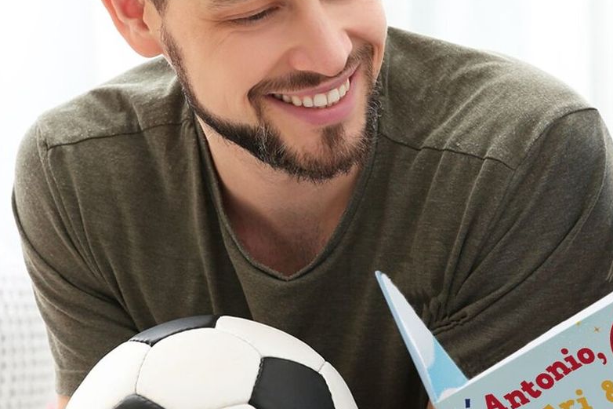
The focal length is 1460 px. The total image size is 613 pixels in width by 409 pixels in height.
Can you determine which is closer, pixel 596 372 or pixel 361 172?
pixel 596 372

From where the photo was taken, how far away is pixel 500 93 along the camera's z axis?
4.13 feet

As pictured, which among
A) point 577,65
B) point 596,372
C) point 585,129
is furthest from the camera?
point 577,65

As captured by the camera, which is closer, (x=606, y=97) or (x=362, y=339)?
(x=362, y=339)

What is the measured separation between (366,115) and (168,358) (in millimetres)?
273

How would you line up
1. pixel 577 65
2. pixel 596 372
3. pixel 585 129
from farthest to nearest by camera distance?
pixel 577 65, pixel 585 129, pixel 596 372

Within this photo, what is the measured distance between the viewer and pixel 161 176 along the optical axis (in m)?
1.35

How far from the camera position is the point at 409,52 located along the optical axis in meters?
1.37

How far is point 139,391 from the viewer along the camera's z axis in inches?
43.6

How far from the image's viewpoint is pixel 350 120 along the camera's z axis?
3.96 feet

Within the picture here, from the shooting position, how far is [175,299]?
1346 millimetres

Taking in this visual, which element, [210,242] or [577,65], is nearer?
[210,242]

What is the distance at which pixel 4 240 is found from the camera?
2.53 metres

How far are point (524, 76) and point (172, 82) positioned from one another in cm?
35

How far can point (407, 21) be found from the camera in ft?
8.53

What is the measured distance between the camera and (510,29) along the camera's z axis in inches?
107

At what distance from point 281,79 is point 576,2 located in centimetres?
176

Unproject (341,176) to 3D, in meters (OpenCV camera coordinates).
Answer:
(0.03, -0.02, 1.25)

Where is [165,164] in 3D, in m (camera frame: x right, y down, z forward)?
(-0.13, -0.04, 1.35)

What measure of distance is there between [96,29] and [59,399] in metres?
1.19

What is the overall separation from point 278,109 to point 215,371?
0.77 feet

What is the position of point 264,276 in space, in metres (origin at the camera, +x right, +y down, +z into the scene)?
(-0.04, 0.06, 1.28)

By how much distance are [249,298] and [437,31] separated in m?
1.43
